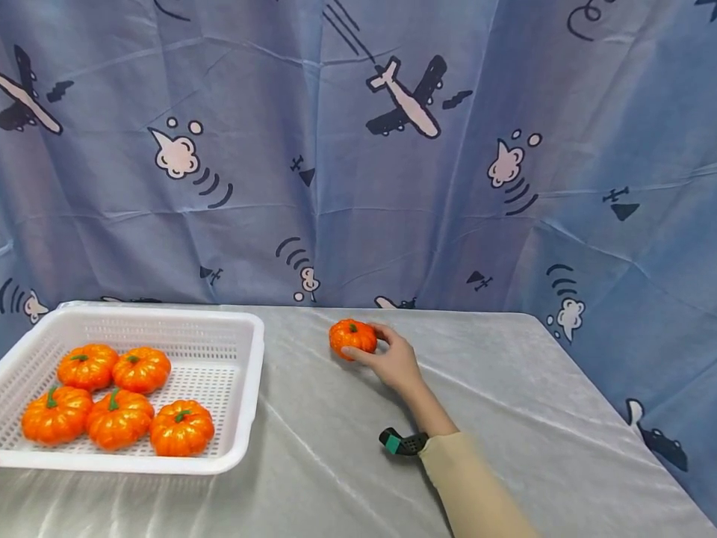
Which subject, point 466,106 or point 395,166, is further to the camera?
point 395,166

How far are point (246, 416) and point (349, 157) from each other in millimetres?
468

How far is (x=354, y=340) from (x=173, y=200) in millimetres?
417

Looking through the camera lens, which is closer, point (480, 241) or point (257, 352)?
point (257, 352)

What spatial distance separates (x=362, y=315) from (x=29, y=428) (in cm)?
57.1

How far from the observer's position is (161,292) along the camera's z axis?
0.68 meters

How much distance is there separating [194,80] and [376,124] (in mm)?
293

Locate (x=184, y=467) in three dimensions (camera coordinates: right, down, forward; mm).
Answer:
(-184, 234, 355)

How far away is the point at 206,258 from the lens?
2.184 ft

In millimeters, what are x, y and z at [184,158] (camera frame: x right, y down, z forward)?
(-292, -208, 566)

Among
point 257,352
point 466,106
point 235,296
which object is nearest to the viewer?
point 257,352

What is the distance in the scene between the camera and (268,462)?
471 millimetres

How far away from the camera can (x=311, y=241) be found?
0.67m

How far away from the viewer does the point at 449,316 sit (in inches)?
30.84

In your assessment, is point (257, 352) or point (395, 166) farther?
point (395, 166)

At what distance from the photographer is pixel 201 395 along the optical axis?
53.4 centimetres

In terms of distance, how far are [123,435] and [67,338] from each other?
8.64 inches

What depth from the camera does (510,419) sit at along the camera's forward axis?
59.9 centimetres

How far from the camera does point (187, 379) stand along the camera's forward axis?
0.56m

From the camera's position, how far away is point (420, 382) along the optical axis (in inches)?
21.51

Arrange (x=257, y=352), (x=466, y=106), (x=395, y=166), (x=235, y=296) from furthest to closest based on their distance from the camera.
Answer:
(x=235, y=296) > (x=395, y=166) > (x=466, y=106) > (x=257, y=352)

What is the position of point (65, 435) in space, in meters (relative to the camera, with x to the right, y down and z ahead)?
(-0.382, 0.243, 0.414)

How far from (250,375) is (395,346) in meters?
0.23
